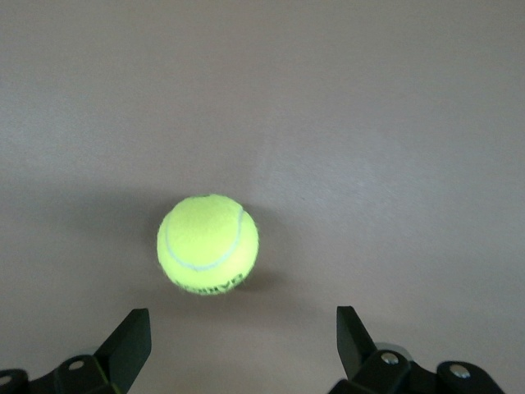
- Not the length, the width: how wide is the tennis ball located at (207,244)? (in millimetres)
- About 64 millimetres.
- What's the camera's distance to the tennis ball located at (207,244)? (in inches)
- Depth: 7 inches.
